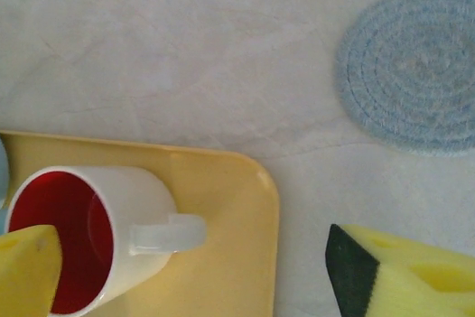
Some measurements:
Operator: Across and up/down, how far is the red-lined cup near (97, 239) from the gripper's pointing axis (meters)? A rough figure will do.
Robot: left: 0.07 m, down: 0.14 m
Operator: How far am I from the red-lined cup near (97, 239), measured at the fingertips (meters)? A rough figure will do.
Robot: around 0.20 m
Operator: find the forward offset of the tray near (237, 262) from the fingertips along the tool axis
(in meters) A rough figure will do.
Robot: around 0.10 m
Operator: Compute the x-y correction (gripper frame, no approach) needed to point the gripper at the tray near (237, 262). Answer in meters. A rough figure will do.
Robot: right: 0.03 m, down: 0.12 m
